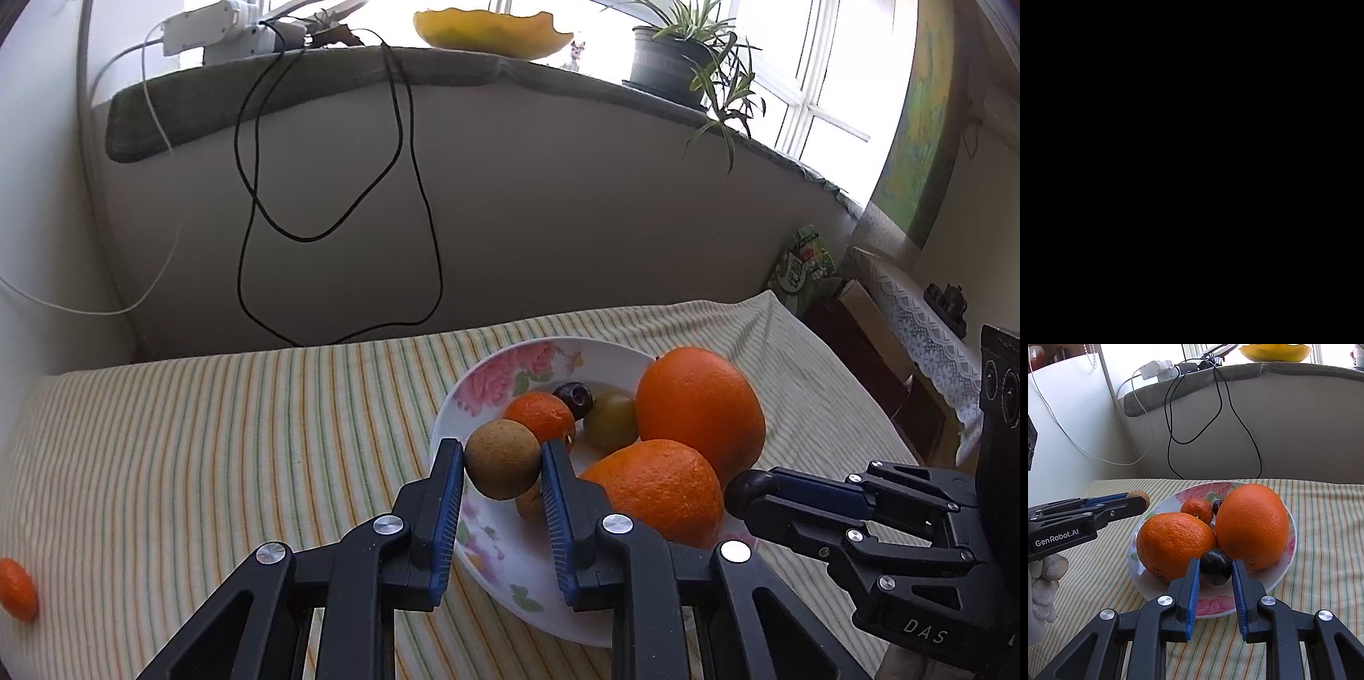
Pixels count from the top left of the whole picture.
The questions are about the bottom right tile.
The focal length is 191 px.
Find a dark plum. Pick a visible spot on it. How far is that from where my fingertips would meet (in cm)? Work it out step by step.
Where the fingertips would meet: pixel (1215, 568), depth ~ 12.9 cm
Dark plum: pixel (1216, 570), depth ~ 11.5 cm
Ahead = object depth - fingertip depth = 11.5 - 12.9 = -1.4 cm
Right of the fingertips ~ 0.0 cm
Down from the fingertips ~ -0.3 cm
Total distance = sqrt(ahead**2 + right**2 + down**2) = sqrt((-1.4)**2 + 0.0**2 + (-0.3)**2) = 1.4 cm
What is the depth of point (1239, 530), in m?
0.14
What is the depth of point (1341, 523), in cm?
19.7
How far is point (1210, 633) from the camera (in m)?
0.14
